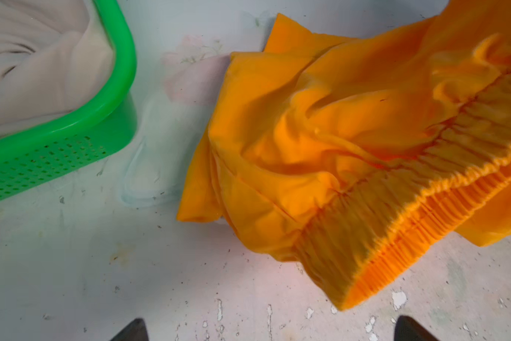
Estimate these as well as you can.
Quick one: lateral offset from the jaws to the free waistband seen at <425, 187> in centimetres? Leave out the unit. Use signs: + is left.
-8.3

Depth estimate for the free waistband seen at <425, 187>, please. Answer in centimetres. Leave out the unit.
13.1

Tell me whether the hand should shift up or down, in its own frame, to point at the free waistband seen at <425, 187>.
up

